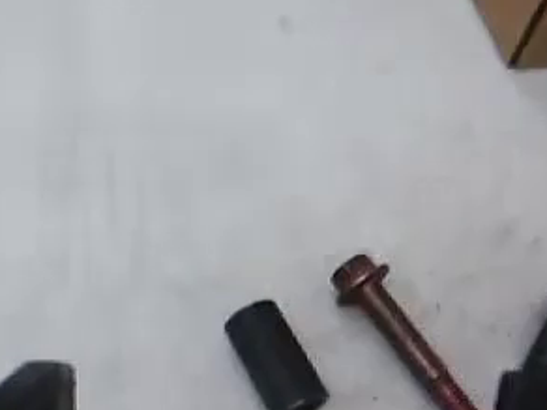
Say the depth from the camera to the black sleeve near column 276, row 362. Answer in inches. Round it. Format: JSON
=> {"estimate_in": 11}
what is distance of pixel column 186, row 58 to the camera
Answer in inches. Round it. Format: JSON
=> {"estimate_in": 14}
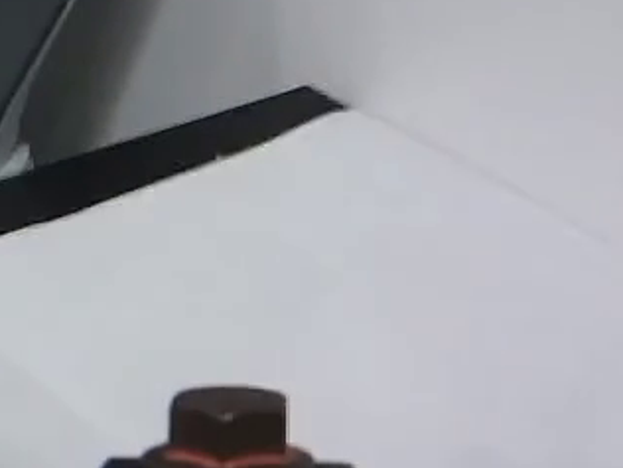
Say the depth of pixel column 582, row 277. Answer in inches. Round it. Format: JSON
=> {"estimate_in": 24}
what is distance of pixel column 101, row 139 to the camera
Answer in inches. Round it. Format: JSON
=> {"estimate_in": 36}
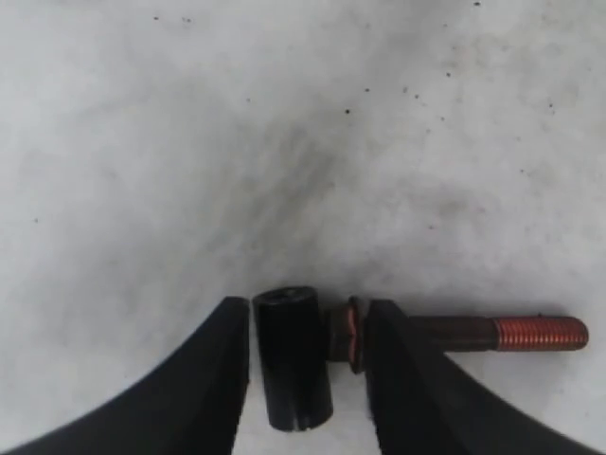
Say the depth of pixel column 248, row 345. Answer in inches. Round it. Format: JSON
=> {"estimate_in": 5}
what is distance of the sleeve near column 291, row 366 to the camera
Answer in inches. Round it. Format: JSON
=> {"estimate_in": 5}
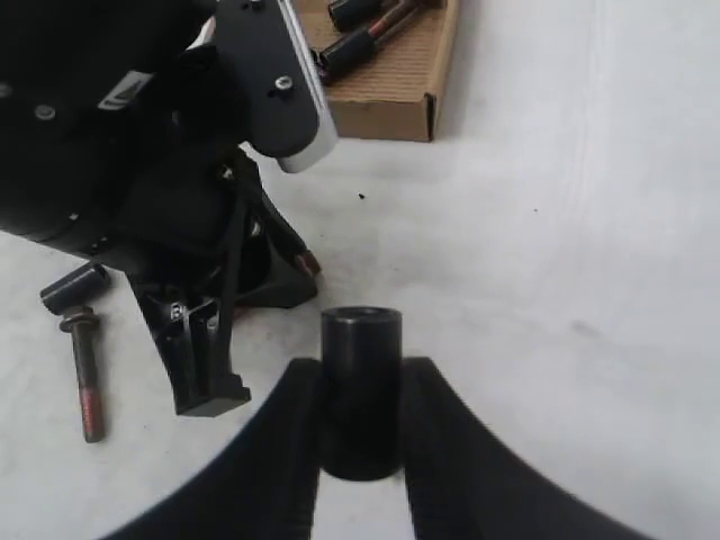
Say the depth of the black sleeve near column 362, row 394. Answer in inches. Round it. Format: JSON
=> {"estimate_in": 4}
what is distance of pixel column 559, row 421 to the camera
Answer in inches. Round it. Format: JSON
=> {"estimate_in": 10}
